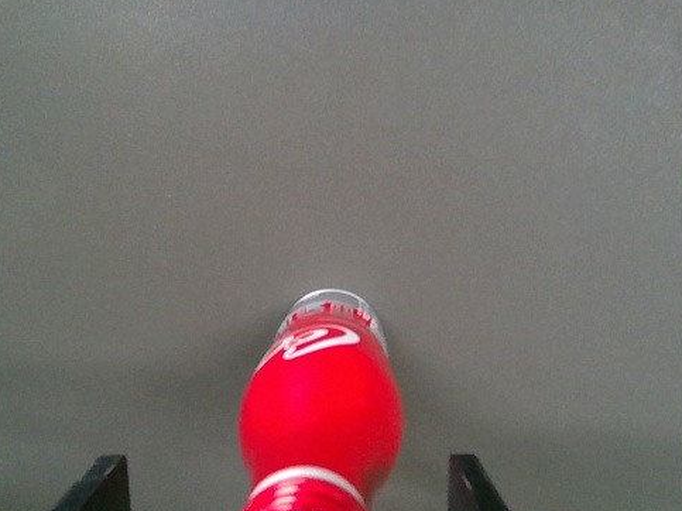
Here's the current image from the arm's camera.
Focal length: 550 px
1. So how far is the coke bottle at pixel column 322, row 424 from pixel column 14, row 76? Reply in plain English.
distance from the coke bottle at pixel column 322, row 424 to pixel column 14, row 76 is roughly 23.7 cm
2. I want to know how far pixel column 348, row 220 is from the camera. Reply in plain English.
Pixel column 348, row 220 appears at a camera distance of 27.1 cm.
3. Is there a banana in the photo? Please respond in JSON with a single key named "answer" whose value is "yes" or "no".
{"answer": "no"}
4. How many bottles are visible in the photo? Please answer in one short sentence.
There is one bottle visible.
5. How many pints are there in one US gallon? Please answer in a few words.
Eight US pints
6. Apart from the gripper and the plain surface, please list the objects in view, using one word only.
Bottle
7. whats closer to the camera the coke bottle at pixel column 322, row 424 or pixel column 134, row 86
Reply in plain English.
Comparing the coke bottle at pixel column 322, row 424 with pixel column 134, row 86, the nearer to the camera is the coke bottle at pixel column 322, row 424.
8. How far is pixel column 58, row 68 from where the picture was taken? Reply in plain English.
Seen from the camera, pixel column 58, row 68 lies at a depth of 26.0 cm.
